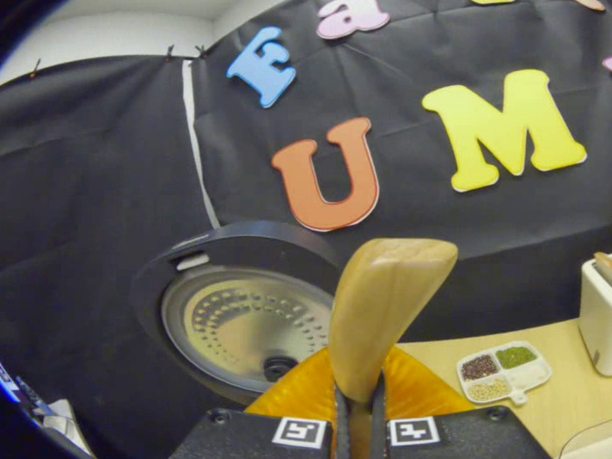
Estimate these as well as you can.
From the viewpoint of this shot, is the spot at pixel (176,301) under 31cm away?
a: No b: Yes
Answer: b
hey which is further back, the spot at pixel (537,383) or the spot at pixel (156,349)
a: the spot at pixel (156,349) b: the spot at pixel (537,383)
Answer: a
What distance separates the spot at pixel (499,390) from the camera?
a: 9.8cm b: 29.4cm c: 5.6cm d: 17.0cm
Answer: b
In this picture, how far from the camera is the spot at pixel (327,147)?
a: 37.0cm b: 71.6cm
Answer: b
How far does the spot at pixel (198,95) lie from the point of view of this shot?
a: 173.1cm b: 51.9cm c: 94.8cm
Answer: c
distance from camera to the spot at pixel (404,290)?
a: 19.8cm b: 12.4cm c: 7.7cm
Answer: c
